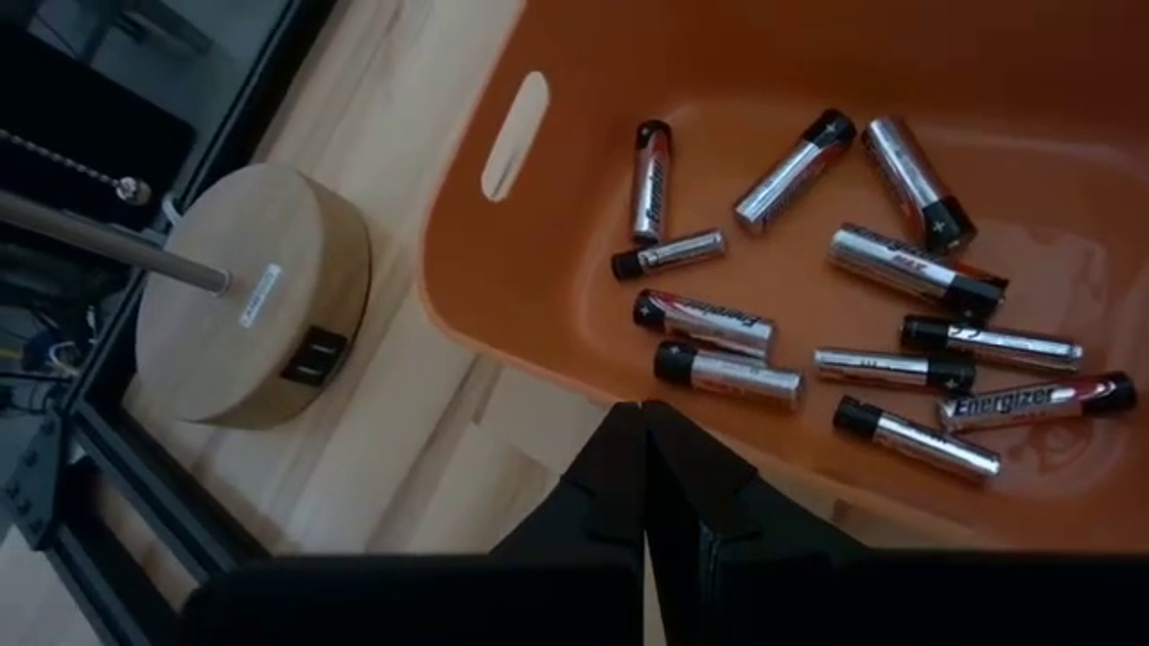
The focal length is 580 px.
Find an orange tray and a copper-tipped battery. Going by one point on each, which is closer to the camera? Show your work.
Orange tray: pixel (1008, 78), depth: about 17.1 cm
Copper-tipped battery: pixel (828, 137), depth: about 20.0 cm
Depths: 17.1 < 20.0
Closer: orange tray
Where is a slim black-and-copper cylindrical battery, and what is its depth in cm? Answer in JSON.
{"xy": [652, 142], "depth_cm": 22.9}
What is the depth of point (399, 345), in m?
0.28
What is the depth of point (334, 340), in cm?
27.6
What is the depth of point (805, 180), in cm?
20.4
